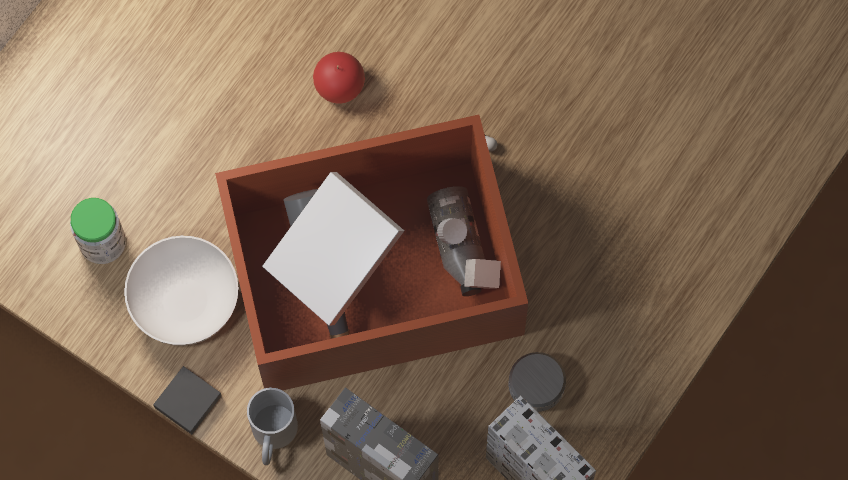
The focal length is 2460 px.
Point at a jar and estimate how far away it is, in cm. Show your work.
Location: (97, 230)
Edges: (75, 239), (119, 222)
Apparent size = √((119 - 75)² + (239 - 222)²) = 47 px
Actual size ≈ 7.1 cm
Distance from the camera = focal length × actual size / apparent size = 2460 × 7.1 / 47 = 371.6 cm
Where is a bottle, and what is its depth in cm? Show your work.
Location: (465, 249)
Edges: (445, 188), (472, 295)
Apparent size = √((472 - 445)² + (295 - 188)²) = 110 px
Actual size ≈ 16.9 cm
Distance from the camera = focal length × actual size / apparent size = 2460 × 16.9 / 110 = 377.9 cm
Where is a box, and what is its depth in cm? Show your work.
Location: (333, 248)
Edges: (297, 296), (368, 200)
Apparent size = √((368 - 297)² + (296 - 200)²) = 119 px
Actual size ≈ 18.0 cm
Distance from the camera = focal length × actual size / apparent size = 2460 × 18.0 / 119 = 372.1 cm
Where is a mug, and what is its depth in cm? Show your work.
Location: (272, 420)
Edges: (263, 389), (282, 446)
Apparent size = √((282 - 263)² + (446 - 389)²) = 60 px
Actual size ≈ 9.1 cm
Distance from the camera = focal length × actual size / apparent size = 2460 × 9.1 / 60 = 373.1 cm
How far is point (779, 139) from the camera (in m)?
3.81
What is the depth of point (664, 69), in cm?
384.5
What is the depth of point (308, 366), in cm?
359.5
